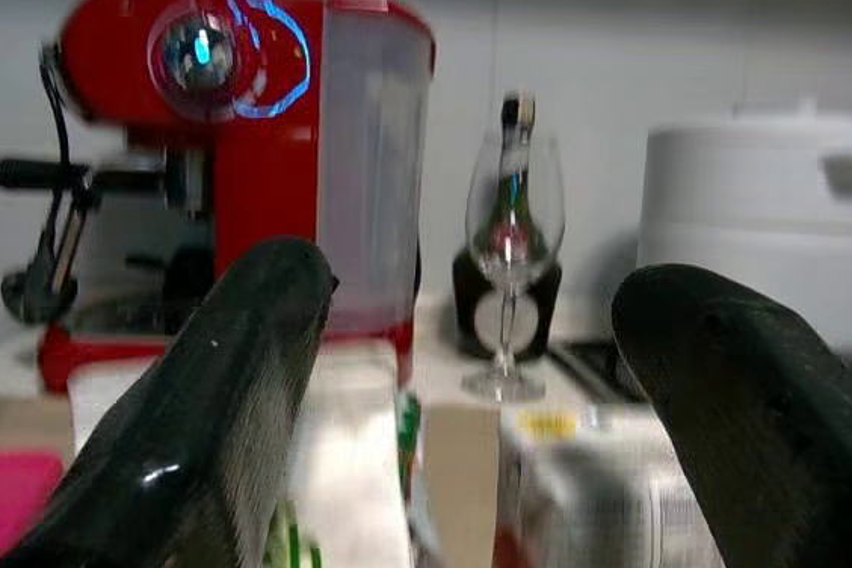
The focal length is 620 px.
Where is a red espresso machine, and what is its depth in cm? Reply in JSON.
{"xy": [268, 109], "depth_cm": 37.8}
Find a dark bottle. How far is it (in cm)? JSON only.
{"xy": [476, 295], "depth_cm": 50.3}
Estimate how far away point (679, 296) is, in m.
0.084
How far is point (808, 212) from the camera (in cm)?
39.7
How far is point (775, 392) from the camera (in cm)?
6.4
